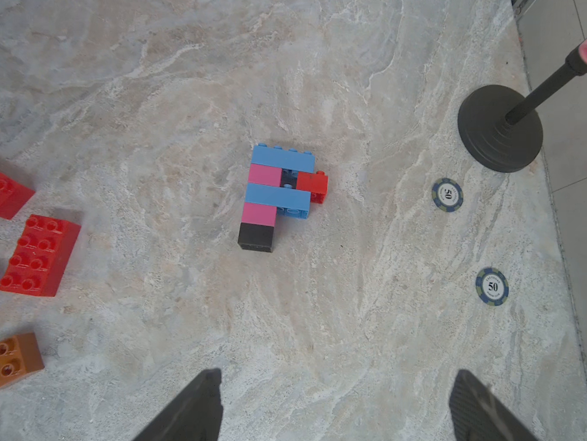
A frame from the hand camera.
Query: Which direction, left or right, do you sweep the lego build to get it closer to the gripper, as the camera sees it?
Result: Right
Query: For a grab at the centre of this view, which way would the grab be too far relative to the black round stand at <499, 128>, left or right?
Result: Left
